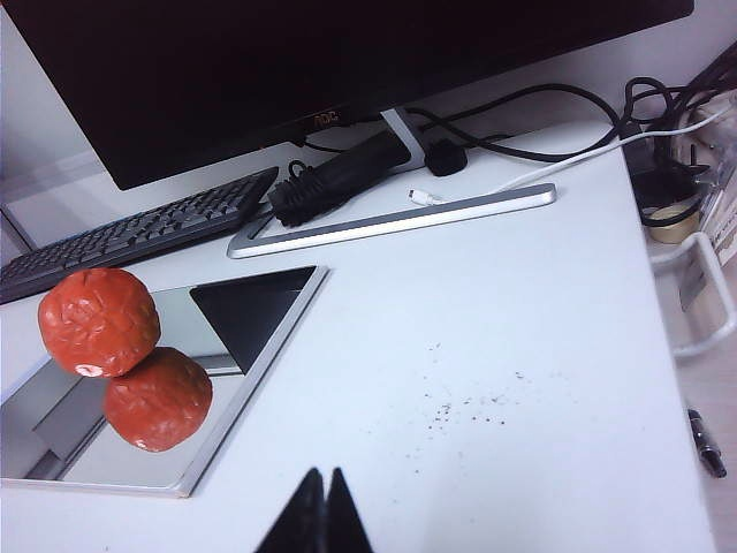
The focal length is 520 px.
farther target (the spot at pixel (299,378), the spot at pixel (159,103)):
spot at pixel (159,103)
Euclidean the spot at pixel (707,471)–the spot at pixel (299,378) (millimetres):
206
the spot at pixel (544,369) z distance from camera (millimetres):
244
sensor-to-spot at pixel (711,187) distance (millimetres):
347
